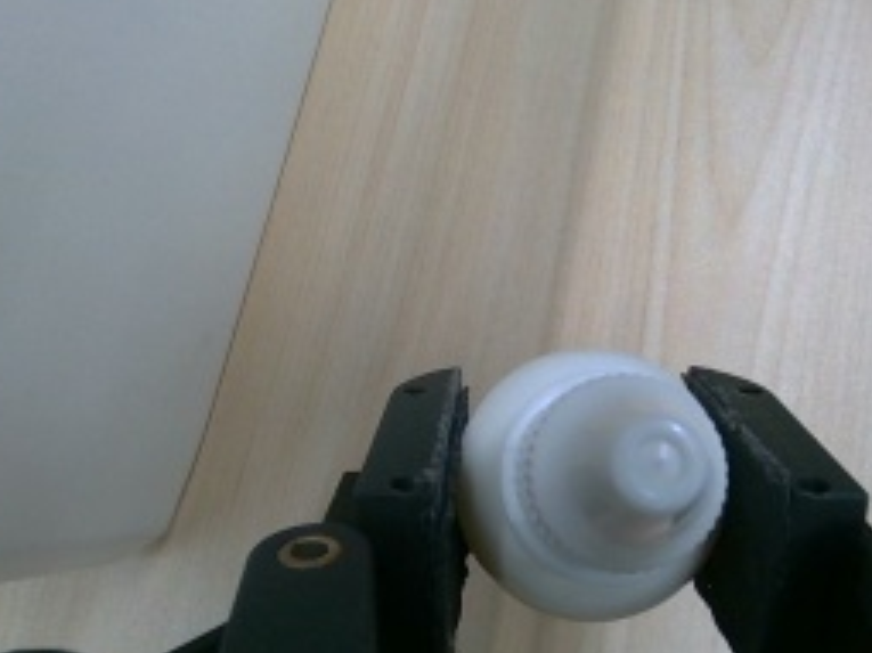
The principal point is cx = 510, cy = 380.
> Roughly where is the small white round-capped bottle relative to the camera, in centimeters? Use x right, y down, z forward for the axes and give x, y, z.
0.8, 1.3, 7.9
